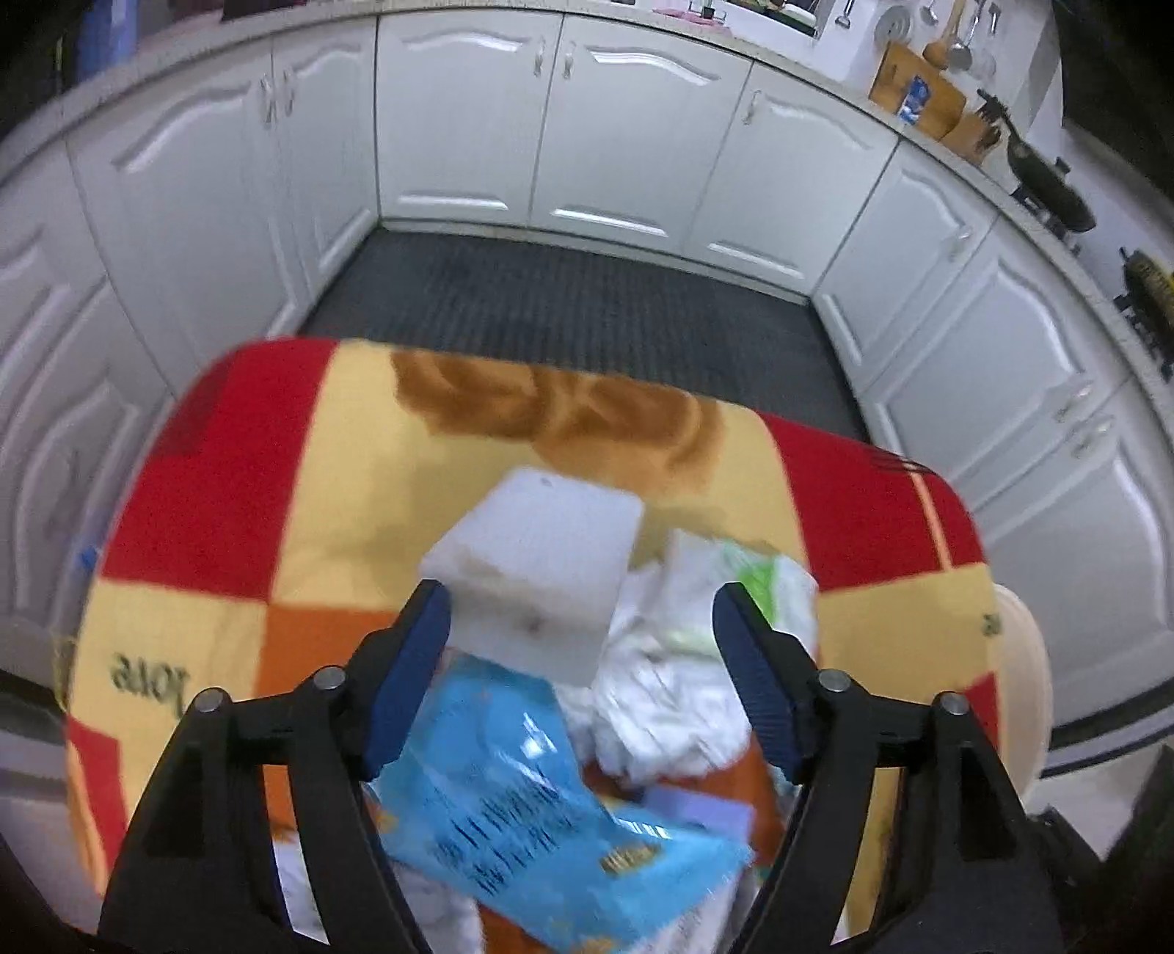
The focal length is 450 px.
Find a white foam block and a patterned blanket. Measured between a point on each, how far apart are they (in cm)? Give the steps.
White foam block: at (532, 568), depth ≈ 13.4 cm
Patterned blanket: at (287, 505), depth ≈ 18.0 cm
Offset in the image plane ≈ 12.4 cm
Depth offset = 18.0 - 13.4 = 4.6 cm
Total distance = √(offset in the image plane² + depth offset²) = √(12.4² + 4.6²) = 13.2 cm
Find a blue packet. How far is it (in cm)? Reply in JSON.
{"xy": [486, 803], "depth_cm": 11.0}
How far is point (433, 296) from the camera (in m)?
1.021
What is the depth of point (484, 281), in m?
1.080
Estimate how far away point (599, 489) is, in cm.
18.2
